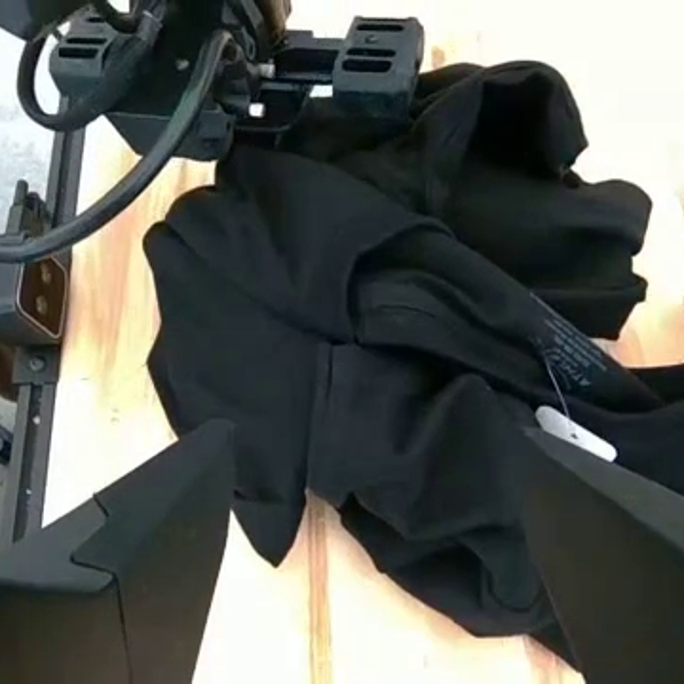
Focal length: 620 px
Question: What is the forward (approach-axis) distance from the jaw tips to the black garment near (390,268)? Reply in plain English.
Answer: 6.3 inches more.

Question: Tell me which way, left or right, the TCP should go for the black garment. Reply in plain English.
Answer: From what I can see, right.

